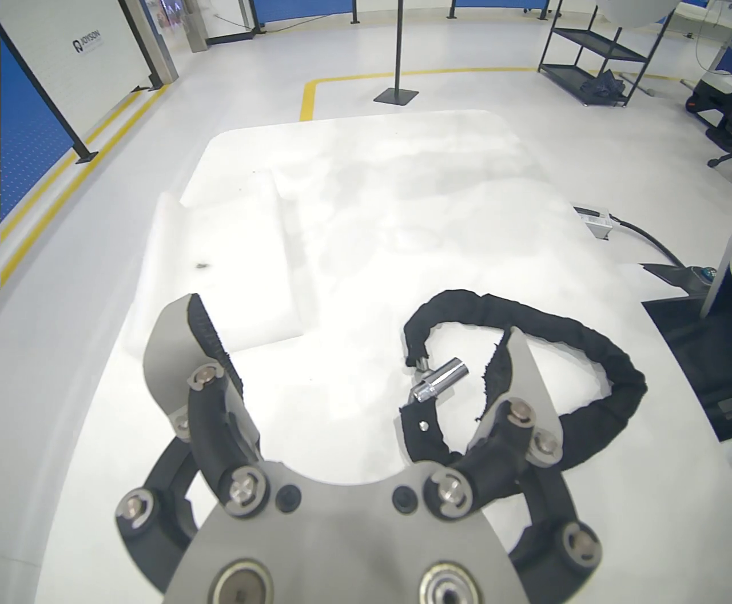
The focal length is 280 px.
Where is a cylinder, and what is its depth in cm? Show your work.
Location: (441, 381)
Edges: (415, 397), (464, 362)
Size in pixels = √((464 − 415)² + (397 − 362)²) = 60 px
Physical size ≈ 5.0 cm
Distance from the camera = focal length × physical size / size in pixels = 280 × 5.0 / 60 = 23.3 cm
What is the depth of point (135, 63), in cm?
250.4
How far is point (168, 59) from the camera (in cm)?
280.8
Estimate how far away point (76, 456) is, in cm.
23.3
